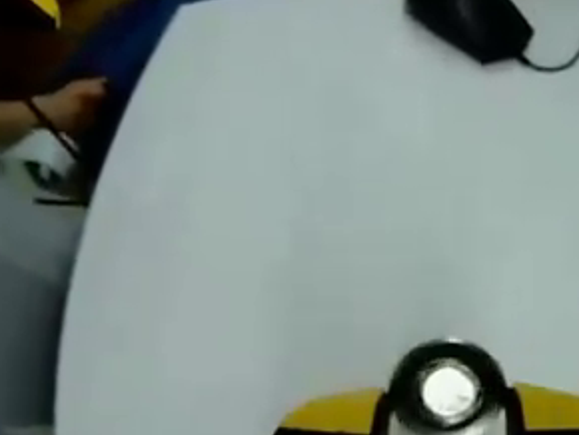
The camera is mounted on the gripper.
the surface at (x=134, y=78) further than 1000 mm from cam
Write 1 for yes and 0 for no. 0
How far away from the viewer does the surface at (x=244, y=196) sit, in mm? 249 mm
Quick one: depth of the surface at (x=342, y=172), in mm? 238 mm
depth of the surface at (x=534, y=62)
(Unit: mm) 243 mm
So how far is the surface at (x=342, y=172) from the surface at (x=98, y=276), in mm? 168 mm
How far does the camera sit from the surface at (x=98, y=276), in mm? 253 mm
Along the viewing direction, how far away is the surface at (x=144, y=318), in mm? 230 mm
What's the depth to the surface at (x=108, y=190), in mm? 286 mm
